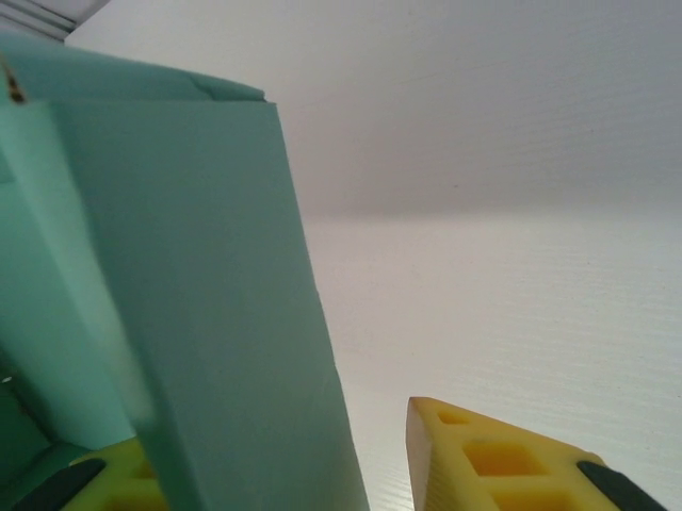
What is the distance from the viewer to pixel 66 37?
0.620 metres

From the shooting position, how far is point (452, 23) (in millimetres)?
229

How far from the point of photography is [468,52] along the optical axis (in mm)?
222

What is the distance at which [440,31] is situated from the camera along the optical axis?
233 mm

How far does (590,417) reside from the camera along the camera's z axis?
0.582ft

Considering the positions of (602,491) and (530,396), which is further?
(530,396)

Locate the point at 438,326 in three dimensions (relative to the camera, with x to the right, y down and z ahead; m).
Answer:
(0.051, 0.038, 0.223)

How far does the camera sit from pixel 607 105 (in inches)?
7.10

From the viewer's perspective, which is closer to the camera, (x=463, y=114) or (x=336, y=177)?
(x=463, y=114)

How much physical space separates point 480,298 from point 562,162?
0.075m

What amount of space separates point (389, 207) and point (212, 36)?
259 mm

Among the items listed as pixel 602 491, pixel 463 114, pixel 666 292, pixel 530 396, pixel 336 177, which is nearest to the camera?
pixel 602 491

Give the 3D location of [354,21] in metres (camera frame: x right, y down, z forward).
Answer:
(0.008, -0.154, 0.273)

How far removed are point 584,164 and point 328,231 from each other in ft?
0.493

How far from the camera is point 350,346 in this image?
25.9 centimetres

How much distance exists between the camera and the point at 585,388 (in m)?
0.179

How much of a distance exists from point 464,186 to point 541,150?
4.0 cm

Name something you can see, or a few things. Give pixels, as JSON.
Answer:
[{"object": "card panel", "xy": [182, 267]}]
